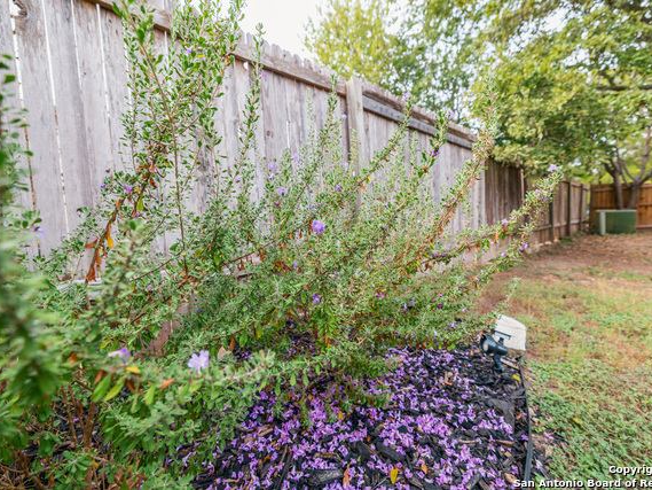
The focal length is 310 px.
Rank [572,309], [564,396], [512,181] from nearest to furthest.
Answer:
[564,396] → [572,309] → [512,181]

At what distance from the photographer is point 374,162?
161cm

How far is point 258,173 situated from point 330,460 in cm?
188

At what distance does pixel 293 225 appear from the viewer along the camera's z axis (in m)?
1.54

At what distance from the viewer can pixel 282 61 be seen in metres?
2.50

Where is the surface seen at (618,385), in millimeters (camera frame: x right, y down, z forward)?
(2027, 969, 2123)

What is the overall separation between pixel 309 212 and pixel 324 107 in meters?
1.71

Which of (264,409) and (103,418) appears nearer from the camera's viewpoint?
(103,418)

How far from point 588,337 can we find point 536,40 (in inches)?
246

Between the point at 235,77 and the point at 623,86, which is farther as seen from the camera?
the point at 623,86

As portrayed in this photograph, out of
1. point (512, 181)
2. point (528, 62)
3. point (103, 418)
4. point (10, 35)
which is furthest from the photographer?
point (512, 181)

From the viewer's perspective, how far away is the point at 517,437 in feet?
5.38

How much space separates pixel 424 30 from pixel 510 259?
10.5 meters

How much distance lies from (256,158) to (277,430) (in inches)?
69.2

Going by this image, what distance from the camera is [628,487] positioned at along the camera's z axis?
4.59 ft

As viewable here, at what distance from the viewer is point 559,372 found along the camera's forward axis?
7.54ft

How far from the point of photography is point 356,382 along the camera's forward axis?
1701mm

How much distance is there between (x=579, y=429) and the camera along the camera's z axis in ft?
5.75

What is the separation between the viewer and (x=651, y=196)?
11620 millimetres

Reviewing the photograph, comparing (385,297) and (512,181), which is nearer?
(385,297)

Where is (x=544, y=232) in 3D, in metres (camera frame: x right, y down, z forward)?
(5.99, -0.35, 8.42)

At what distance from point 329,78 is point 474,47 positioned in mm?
6045

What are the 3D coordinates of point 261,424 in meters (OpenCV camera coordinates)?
(-0.33, 0.91, 1.61)
